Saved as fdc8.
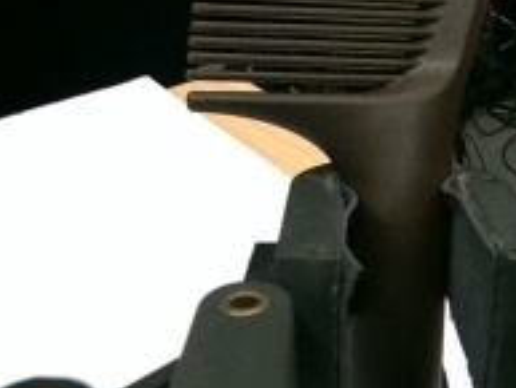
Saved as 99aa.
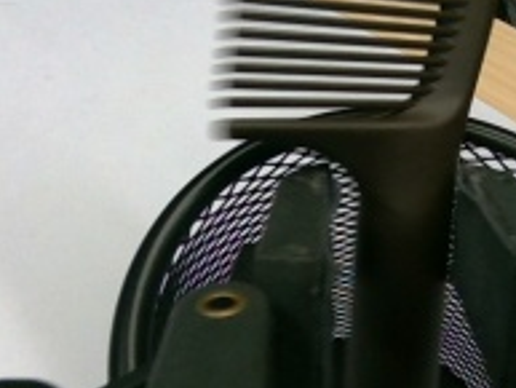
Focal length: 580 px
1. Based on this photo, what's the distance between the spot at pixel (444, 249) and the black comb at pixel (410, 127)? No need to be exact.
Approx. 21 millimeters
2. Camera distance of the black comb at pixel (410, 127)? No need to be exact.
Approx. 81 millimeters
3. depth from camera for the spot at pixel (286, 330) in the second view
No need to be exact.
Approx. 72 millimeters
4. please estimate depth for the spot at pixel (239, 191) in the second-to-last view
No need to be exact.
Approx. 441 millimeters
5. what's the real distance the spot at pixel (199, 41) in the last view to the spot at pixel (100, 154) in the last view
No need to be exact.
Approx. 87 millimeters
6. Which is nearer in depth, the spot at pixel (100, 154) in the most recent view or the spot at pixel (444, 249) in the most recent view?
The spot at pixel (444, 249) in the most recent view
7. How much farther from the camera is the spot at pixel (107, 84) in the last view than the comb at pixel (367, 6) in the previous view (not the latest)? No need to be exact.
201 millimeters
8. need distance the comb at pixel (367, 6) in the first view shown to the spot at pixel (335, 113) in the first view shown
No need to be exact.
Approx. 16 millimeters
